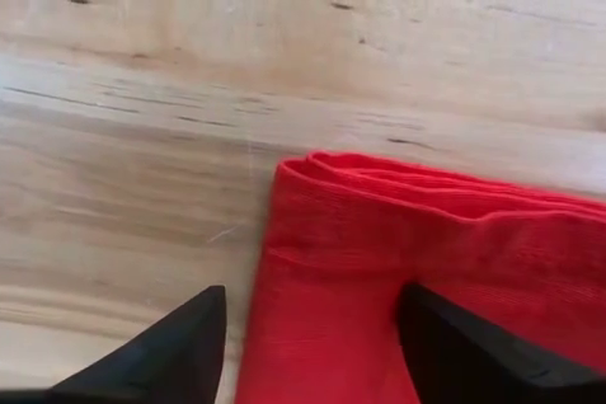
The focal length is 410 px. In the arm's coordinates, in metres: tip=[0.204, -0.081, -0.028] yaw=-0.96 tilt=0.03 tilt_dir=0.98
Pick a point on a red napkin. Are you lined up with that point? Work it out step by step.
Red napkin: pixel (552, 261)
Where the gripper would land: (312, 299)
Error right in the picture ≈ 0.051 m
Error up in the picture ≈ 0.017 m
Picture right, in the arm's axes = (cos(yaw), sin(yaw)) = (cos(-0.96), sin(-0.96)) = (0.574, -0.819)
Picture up, in the arm's axes = (-sin(yaw), cos(yaw)) = (0.819, 0.574)
Move = error right × picture right + error up × picture up = 0.051 × (0.574, -0.819) + 0.017 × (0.819, 0.574) = (0.043, -0.032) m
Target = tip + move = (0.204, -0.081) + (0.043, -0.032) = (0.247, -0.113) m
Length of the move = √(0.043² + (-0.032)²) = 0.054 m
Lined up (within 0.02 m)? 0.054 ≥ 0.02, so no
